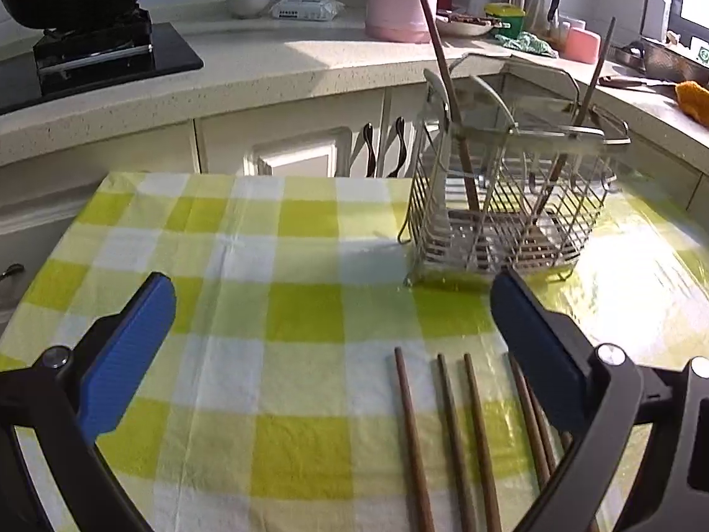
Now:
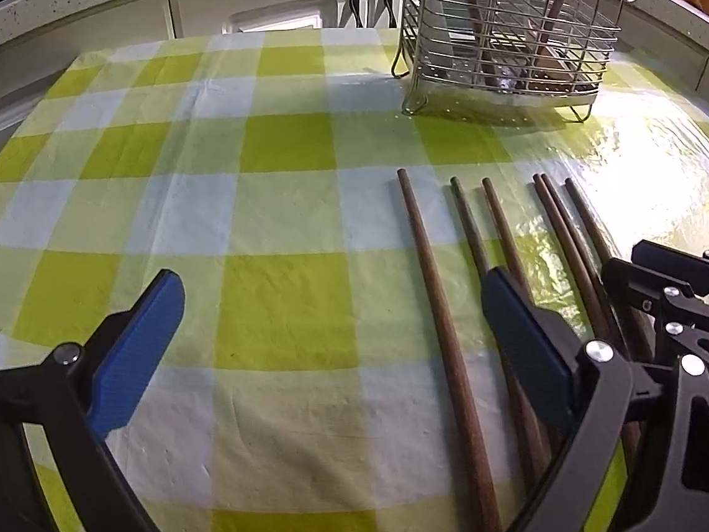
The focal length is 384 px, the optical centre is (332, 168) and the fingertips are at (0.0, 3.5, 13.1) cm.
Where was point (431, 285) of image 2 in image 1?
[411, 444]
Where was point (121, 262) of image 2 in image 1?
[170, 410]
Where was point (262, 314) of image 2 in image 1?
[284, 460]
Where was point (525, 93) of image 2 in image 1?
[513, 267]
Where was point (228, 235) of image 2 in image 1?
[257, 397]
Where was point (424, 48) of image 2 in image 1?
[427, 230]
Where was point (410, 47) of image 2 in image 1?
[415, 220]
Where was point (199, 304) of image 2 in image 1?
[236, 450]
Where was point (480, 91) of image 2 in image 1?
[472, 273]
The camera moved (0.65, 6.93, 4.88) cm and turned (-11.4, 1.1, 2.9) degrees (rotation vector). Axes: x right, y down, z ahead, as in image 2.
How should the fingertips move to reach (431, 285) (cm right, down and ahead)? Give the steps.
In image 1: (411, 444)
Lens distortion: too large to triangulate
Depth by eye ~ 16.0 cm
Right of the camera ~ 4.4 cm
Down from the camera ~ 5.2 cm
From the fingertips = (right, down, depth) - fingertips = (4.4, 5.2, 16.0) - (0.0, 3.5, 13.1) = (4.4, 1.7, 2.9) cm
Between the fingers? no
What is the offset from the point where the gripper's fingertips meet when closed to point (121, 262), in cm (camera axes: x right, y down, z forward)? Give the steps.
In image 1: (170, 410)
Lens distortion: too large to triangulate
Depth by eye ~ 16.8 cm
Right of the camera ~ -10.6 cm
Down from the camera ~ 4.7 cm
From the fingertips = (right, down, depth) - fingertips = (-10.6, 4.7, 16.8) - (0.0, 3.5, 13.1) = (-10.6, 1.2, 3.7) cm
Between the fingers? no
